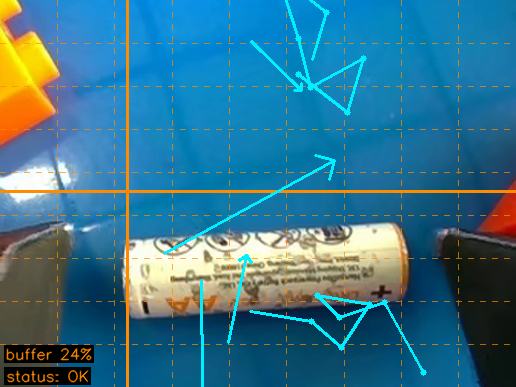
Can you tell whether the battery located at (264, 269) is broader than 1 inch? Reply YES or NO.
NO.
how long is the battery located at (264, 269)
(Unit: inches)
1.9 inches.
